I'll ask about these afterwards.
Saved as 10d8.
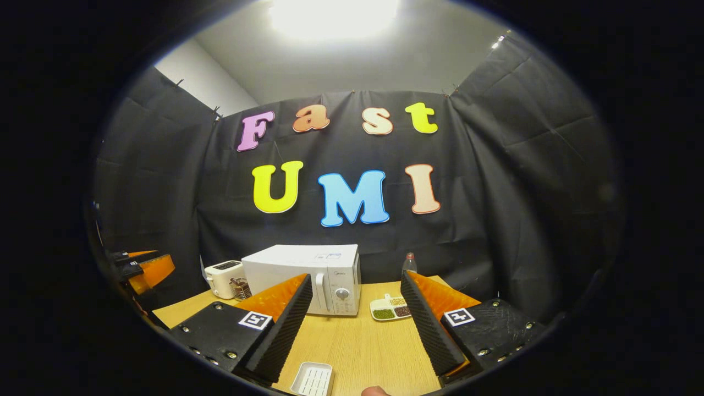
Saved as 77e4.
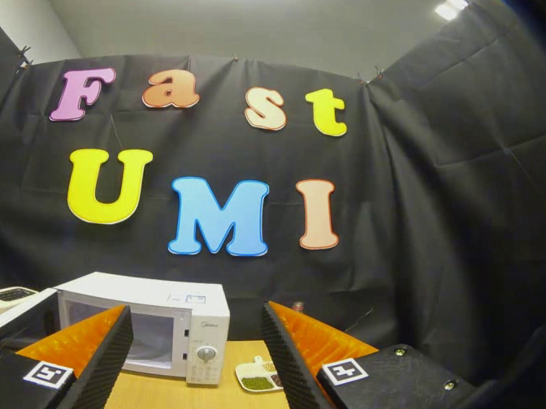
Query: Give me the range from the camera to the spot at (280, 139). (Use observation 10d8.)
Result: Roughly 0.950m
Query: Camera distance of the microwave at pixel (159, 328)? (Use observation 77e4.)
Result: Roughly 0.513m
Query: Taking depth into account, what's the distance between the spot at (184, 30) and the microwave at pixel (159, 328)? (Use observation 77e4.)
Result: Roughly 2.530m
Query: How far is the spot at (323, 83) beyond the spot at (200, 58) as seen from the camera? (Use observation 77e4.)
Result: Roughly 0.165m
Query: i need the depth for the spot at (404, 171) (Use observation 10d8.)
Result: Roughly 0.903m
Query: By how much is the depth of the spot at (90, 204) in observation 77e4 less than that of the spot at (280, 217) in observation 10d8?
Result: 0.153m
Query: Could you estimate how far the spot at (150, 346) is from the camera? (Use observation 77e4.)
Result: Roughly 0.495m
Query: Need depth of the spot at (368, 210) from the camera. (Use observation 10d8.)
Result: Roughly 0.884m
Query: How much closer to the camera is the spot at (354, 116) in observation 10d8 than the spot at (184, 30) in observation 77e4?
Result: 0.816m
